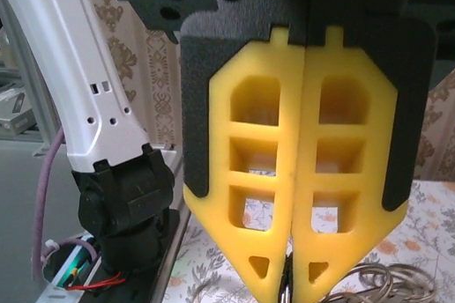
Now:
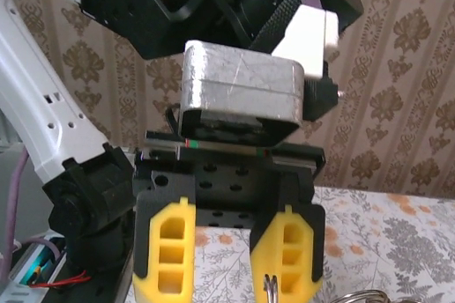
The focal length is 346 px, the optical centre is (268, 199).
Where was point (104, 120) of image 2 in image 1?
[139, 117]
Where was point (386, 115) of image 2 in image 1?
[440, 95]
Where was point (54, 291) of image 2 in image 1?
[89, 294]
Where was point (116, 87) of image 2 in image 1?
[150, 82]
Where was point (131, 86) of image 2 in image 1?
[165, 81]
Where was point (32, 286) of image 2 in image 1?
[68, 289]
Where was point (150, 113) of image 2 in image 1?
hidden
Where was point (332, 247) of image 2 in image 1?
[385, 243]
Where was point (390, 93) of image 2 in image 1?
hidden
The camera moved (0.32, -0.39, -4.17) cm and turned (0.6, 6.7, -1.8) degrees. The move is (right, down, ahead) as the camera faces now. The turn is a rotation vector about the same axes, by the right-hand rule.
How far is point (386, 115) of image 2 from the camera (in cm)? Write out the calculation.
In image 1: (440, 95)
Lens distortion: small
Corrected for the turn = (440, 95) rotated by (-0.6, -6.7, 1.8) degrees = (395, 108)
Shift in x = 395 - 386 = 9 px, too small to triangulate
Estimated depth ≈ 69.4 cm
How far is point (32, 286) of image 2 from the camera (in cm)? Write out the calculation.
In image 1: (68, 289)
Lens distortion: small
Corrected for the turn = (68, 289) rotated by (-0.6, -6.7, 1.8) degrees = (6, 293)
Shift in x = 6 - 32 = -26 px
Pixels from centre = 6 - 268 = -262 px
Depth = (focal length * move right - pixels from centre * move ahead) / shift = (346 * 0.32 - (-262) * (-4.17)) / (-26) = (110.72 - 1092.54) / (-26) = -981.82 / (-26) = 37.8 cm
